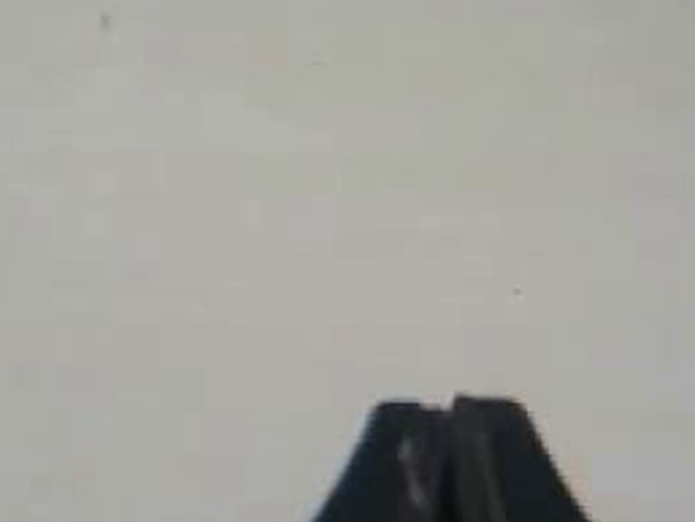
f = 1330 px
How far is the point at <90, 4> from me, looking through this camera? In centimeters, please. -> 53 cm
Which is more close to camera, the point at <25, 169> or the point at <404, 344>? -> the point at <404, 344>
Range to the point at <496, 87>? In centimeters, please. -> 49 cm
I'd like the distance from the camera to the point at <431, 390>. In centimeters, please. -> 37 cm
Tell me the distance from the viewpoint to the point at <323, 106>. In centimeters, please. -> 47 cm
Determine whether the point at <361, 106> is located at a distance greater than 80 cm from the camera. Reply YES or NO. -> NO
Judging from the image, how far is the point at <361, 106> from the point at <404, 344>? In centimeters, please. -> 12 cm
